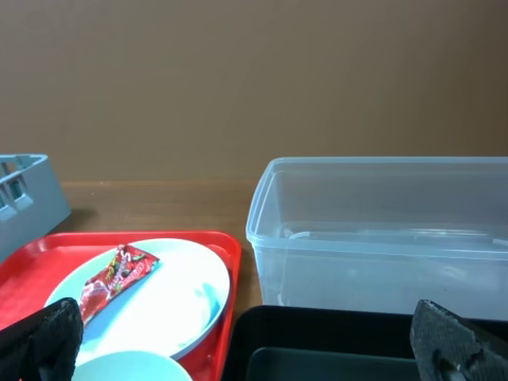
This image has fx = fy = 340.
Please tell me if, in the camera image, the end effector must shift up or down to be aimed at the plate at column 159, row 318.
down

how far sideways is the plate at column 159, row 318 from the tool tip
8.7 centimeters to the left

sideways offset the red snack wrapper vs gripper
13.4 centimeters to the left

